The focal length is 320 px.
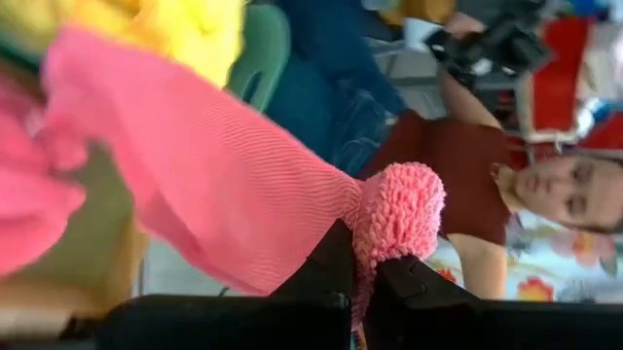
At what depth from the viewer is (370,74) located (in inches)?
32.14

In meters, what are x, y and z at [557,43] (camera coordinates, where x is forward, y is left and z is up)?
(1.686, -1.315, 0.731)

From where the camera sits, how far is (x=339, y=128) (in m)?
0.798

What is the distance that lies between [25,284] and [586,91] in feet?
7.499

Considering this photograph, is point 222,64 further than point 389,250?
Yes

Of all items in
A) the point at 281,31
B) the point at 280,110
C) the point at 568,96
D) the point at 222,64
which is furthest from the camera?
the point at 568,96

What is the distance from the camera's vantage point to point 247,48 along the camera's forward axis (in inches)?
16.24

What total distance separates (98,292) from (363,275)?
1.189 feet

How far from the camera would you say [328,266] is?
69mm

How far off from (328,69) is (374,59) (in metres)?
0.149

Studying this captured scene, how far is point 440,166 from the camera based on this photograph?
711 mm

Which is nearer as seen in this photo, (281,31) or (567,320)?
(567,320)

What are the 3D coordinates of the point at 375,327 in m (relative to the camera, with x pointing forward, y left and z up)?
(0.074, -0.014, -0.035)

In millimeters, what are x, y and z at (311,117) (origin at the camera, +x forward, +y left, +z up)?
(763, 8, 148)

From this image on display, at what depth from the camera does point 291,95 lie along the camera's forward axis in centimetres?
73.3

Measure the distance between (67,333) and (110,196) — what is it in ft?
0.473

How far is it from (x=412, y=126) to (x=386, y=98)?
0.101 m

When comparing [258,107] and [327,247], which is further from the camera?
[258,107]

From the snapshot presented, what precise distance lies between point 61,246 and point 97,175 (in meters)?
0.081

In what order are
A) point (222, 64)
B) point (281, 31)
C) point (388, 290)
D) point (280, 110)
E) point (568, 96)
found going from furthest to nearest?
point (568, 96) > point (280, 110) > point (281, 31) > point (222, 64) > point (388, 290)

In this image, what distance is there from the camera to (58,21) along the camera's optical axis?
0.246 meters

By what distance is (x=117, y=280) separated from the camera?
0.347 metres

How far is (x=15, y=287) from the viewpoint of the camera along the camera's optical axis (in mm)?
280
